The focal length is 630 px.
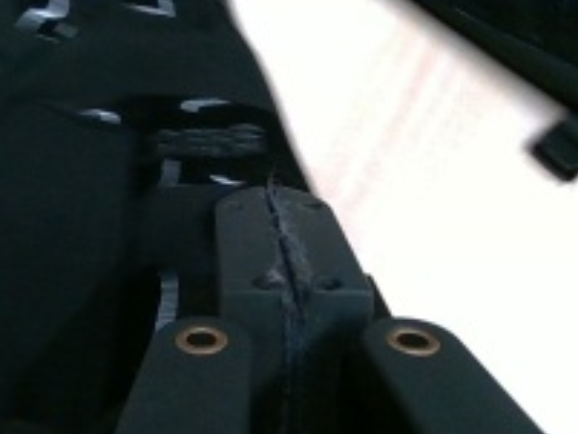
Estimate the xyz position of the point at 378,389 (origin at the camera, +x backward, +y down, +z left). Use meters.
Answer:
(-0.070, 0.019, -0.009)

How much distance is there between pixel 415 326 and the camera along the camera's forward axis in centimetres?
7.9

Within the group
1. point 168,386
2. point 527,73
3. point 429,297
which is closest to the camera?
point 168,386

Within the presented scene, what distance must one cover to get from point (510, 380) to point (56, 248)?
0.340 feet

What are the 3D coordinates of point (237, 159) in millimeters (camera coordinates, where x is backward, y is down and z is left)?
(-138, -13, 12)

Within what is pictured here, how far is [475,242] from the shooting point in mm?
159

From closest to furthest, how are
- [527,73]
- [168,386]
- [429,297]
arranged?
[168,386] < [429,297] < [527,73]

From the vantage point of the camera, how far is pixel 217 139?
0.140 meters

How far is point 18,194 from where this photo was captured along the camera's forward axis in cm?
11.9

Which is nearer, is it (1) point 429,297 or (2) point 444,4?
(1) point 429,297

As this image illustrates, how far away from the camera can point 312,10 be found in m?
0.177

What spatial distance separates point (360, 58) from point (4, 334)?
11.7cm

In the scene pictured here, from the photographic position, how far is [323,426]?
0.283 ft

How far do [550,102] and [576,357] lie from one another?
71 millimetres

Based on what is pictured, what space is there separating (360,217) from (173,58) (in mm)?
60

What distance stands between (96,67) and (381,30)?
81 mm

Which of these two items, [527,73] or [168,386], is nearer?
[168,386]

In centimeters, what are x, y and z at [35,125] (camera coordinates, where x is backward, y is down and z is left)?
(-13.0, -2.0, 5.5)

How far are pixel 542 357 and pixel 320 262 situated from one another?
3.40 inches

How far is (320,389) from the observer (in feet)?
0.279

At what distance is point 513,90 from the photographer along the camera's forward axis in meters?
0.180

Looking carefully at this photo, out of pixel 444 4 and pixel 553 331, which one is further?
pixel 444 4

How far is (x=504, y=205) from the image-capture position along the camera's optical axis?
165 millimetres
